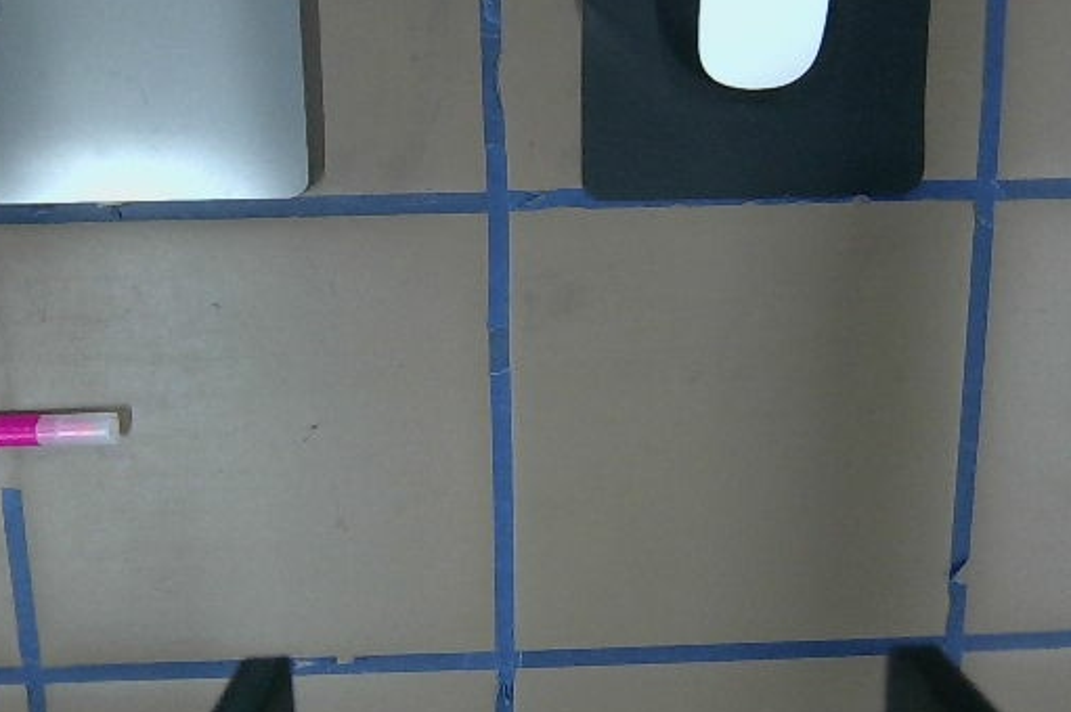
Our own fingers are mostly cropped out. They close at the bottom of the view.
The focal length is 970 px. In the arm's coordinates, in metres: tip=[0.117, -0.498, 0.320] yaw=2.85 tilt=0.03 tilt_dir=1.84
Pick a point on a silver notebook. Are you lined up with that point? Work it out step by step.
Silver notebook: pixel (72, 17)
Spot straight below the gripper: (528, 363)
Error right in the picture ≈ -0.205 m
Error up in the picture ≈ 0.166 m
Picture right, in the arm's axes = (cos(yaw), sin(yaw)) = (cos(2.85), sin(2.85)) = (-0.958, 0.287)
Picture up, in the arm's axes = (-sin(yaw), cos(yaw)) = (-0.287, -0.958)
Move = error right × picture right + error up × picture up = -0.205 × (-0.958, 0.287) + 0.166 × (-0.287, -0.958) = (0.149, -0.218) m
Target = tip + move = (0.117, -0.498) + (0.149, -0.218) = (0.266, -0.716) m
Length of the move = √(0.149² + (-0.218)²) = 0.264 m
Lined up (within 0.02 m)? 0.264 ≥ 0.02, so no
